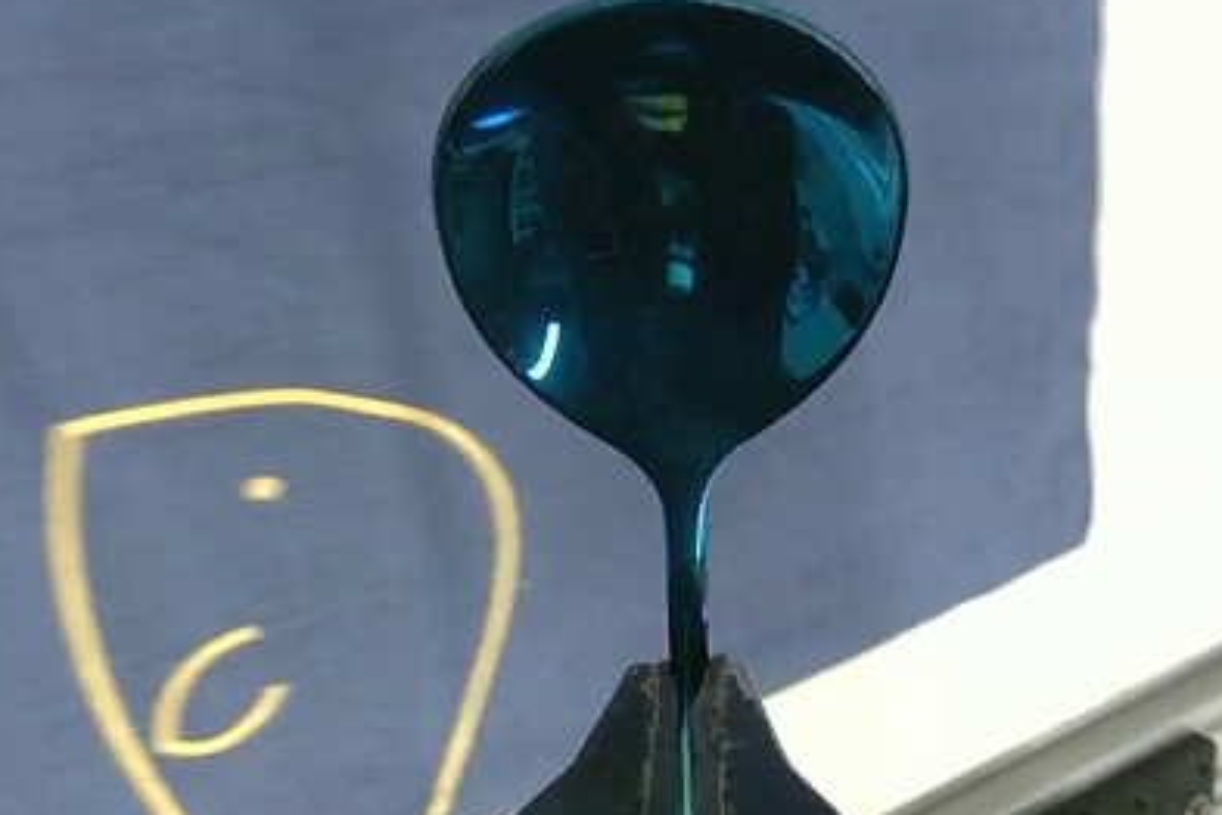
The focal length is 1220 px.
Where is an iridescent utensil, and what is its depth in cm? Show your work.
Location: (666, 169)
Edges: (548, 401), (902, 207)
Span in the image = sqrt((902 - 548)**2 + (401 - 207)**2) = 404 px
Physical span ~ 3.9 cm
Depth = focal length * physical span / span in the image = 1220 * 3.9 / 404 = 11.8 cm
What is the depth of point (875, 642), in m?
0.422
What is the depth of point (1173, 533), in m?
0.490
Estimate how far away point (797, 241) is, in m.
0.116
